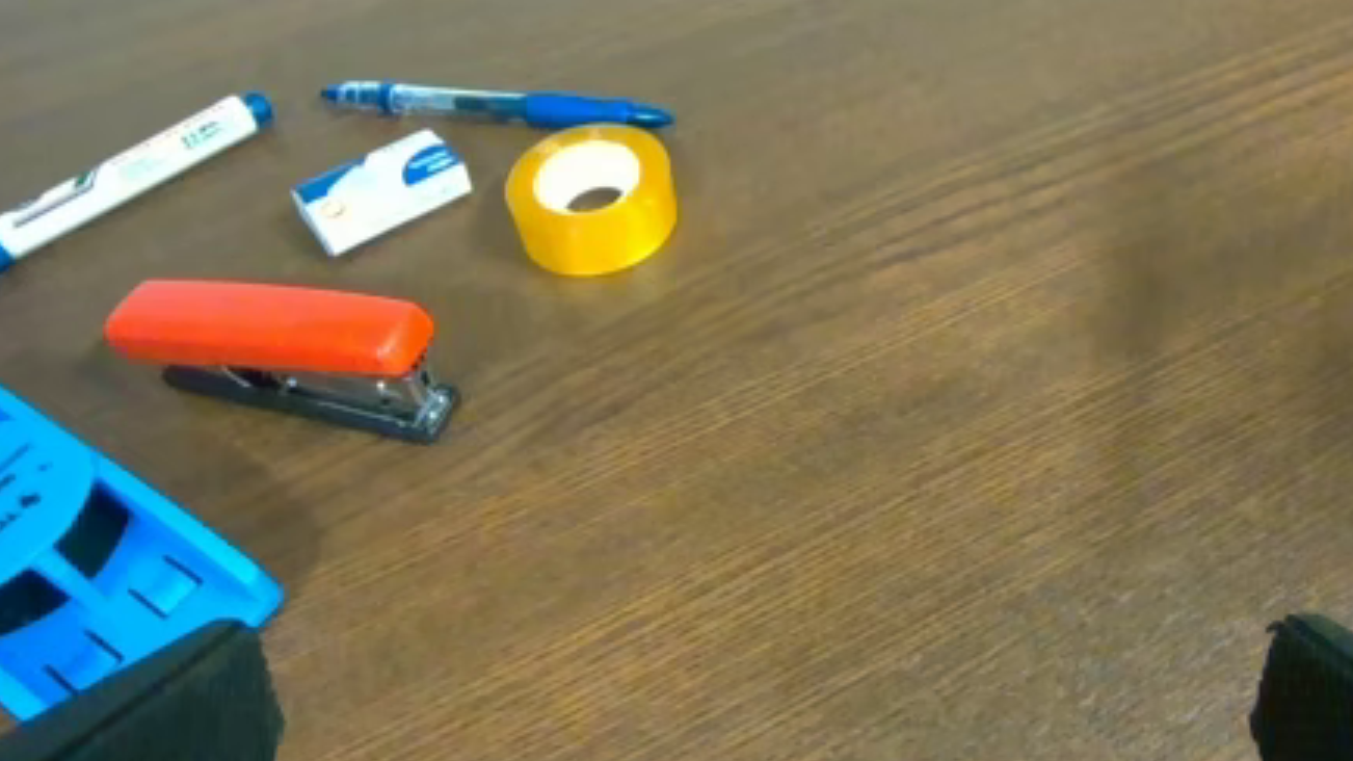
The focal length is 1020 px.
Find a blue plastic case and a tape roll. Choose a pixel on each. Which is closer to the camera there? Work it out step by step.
Blue plastic case: at (45, 569), depth ≈ 23.4 cm
Tape roll: at (593, 201), depth ≈ 32.8 cm
Compare the depths: 23.4 < 32.8
Answer: blue plastic case
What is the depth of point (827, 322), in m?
0.304
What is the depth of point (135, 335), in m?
0.280
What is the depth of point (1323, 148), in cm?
34.5
